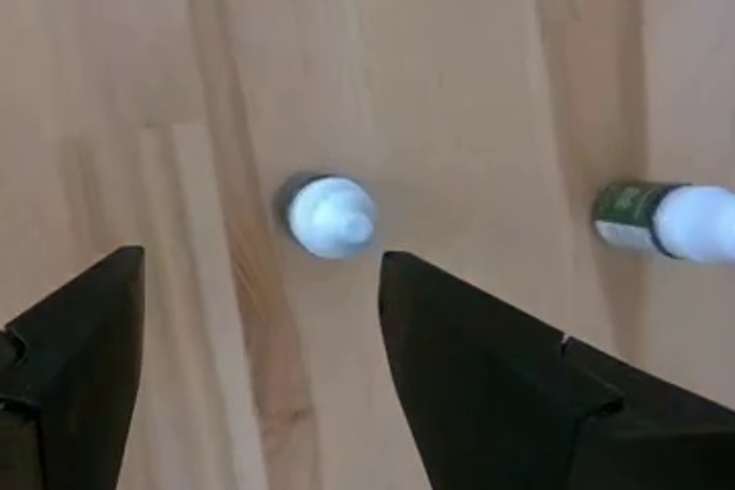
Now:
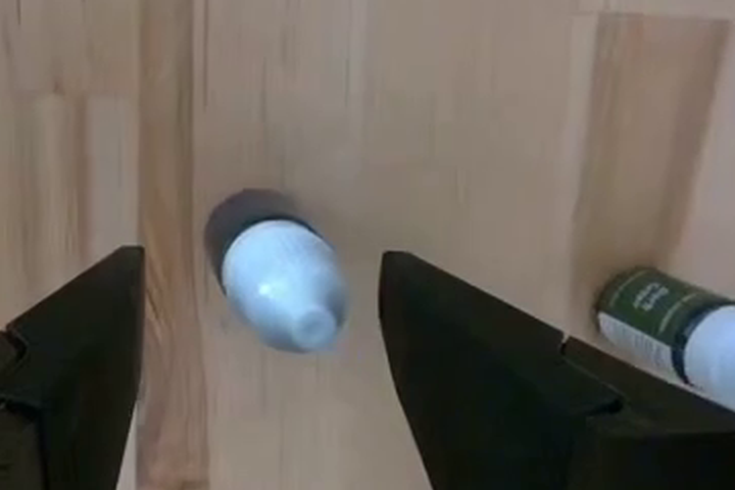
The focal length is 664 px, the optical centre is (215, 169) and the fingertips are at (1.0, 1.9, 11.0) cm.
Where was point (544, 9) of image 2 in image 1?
[493, 0]
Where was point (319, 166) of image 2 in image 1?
[349, 146]
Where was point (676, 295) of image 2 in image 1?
[643, 191]
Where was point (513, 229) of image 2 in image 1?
[509, 166]
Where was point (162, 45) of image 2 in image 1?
[216, 81]
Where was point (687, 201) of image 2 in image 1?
[645, 120]
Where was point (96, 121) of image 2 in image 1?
[180, 142]
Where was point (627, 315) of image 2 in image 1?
[613, 215]
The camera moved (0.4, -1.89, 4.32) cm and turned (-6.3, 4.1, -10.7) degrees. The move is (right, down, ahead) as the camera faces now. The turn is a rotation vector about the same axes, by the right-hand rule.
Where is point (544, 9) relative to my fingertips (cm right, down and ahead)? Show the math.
Same point in image 1: (493, 0)
Lens distortion: small
Corrected for the turn = (493, 0) rotated by (6.3, -4.1, 10.7) degrees = (479, -23)
Shift in x = 479 - 544 = -65 px
Pixels from centre = 479 - 215 = 264 px
Depth = (focal length * move right - pixels from centre * move ahead) / shift = (664 * 0.4 - 264 * 4.32) / (-65) = (265.6 - 1140.48) / (-65) = -874.88 / (-65) = 13.5 cm
Right of the camera = (x - centre x) * depth / focal length = (544 - 215) * 13.5 / 664 = 6.7 cm
Down from the camera = (y - centre y) * depth / focal length = (9 - 169) * 13.5 / 664 = -3.3 cm
From the fingertips = (right, down, depth) - fingertips = (6.7, -3.3, 13.5) - (1.0, 1.9, 11.0) = (5.7, -5.2, 2.5) cm
Would the fingertips close on that exact spot? no
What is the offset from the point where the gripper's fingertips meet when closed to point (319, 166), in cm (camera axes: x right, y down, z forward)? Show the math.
Same point in image 1: (349, 146)
Lens distortion: small
Corrected for the turn = (349, 146) rotated by (6.3, -4.1, 10.7) degrees = (310, 94)
Shift in y = 94 - 166 = -72 px
Pixels from centre = 94 - 169 = -75 px
Depth = (focal length * move down - pixels from centre * move ahead) / shift = (664 * (-1.89) - (-75) * 4.32) / (-72) = (-1254.96 - (-324)) / (-72) = -930.96 / (-72) = 12.9 cm
Right of the camera = (x - centre x) * depth / focal length = (319 - 215) * 12.9 / 664 = 2.0 cm
Down from the camera = (y - centre y) * depth / focal length = (166 - 169) * 12.9 / 664 = -0.1 cm
From the fingertips = (right, down, depth) - fingertips = (2.0, -0.1, 12.9) - (1.0, 1.9, 11.0) = (1.0, -2.0, 1.9) cm
Would the fingertips close on that exact spot? no
